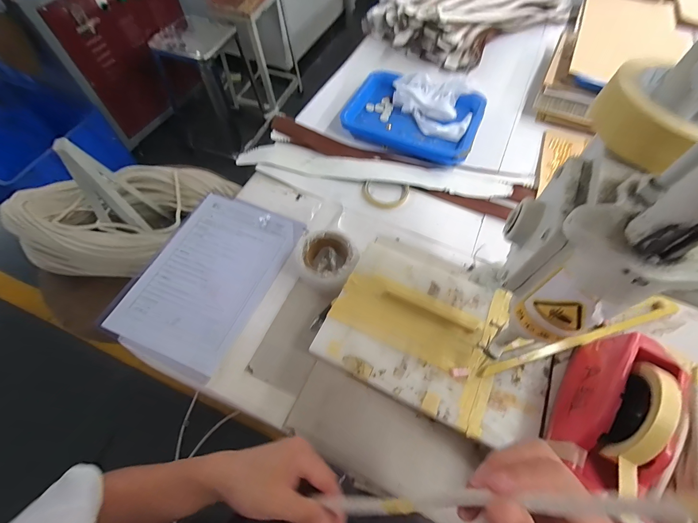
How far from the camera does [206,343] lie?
1.625 feet

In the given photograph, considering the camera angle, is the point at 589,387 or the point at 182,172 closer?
the point at 589,387

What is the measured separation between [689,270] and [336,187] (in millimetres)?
523

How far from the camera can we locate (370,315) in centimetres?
45.3

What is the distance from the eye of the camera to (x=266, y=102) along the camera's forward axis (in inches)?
62.16

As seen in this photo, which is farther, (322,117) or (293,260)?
(322,117)

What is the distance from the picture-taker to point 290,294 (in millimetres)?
536

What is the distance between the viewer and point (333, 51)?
1.982 meters

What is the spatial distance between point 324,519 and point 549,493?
0.194 metres

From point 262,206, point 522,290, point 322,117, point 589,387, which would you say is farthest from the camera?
point 322,117

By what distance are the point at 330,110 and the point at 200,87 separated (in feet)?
3.373

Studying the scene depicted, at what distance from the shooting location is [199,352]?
489 mm

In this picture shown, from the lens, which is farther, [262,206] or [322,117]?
[322,117]

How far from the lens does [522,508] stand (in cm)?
18.6

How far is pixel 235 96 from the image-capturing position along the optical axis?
1.646 meters

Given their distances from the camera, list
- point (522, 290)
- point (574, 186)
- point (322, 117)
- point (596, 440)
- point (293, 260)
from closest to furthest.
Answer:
point (574, 186) → point (522, 290) → point (596, 440) → point (293, 260) → point (322, 117)

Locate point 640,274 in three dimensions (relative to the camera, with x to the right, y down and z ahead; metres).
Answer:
(0.173, 0.008, 0.190)

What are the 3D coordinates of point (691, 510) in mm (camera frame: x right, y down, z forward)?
(342, 249, 321)

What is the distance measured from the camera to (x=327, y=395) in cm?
45.8

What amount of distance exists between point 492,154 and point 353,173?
0.999 feet

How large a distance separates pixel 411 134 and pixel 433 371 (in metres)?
0.500

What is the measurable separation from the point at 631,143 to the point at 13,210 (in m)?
1.165

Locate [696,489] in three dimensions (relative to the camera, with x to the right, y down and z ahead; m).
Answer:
(0.354, 0.232, 0.326)
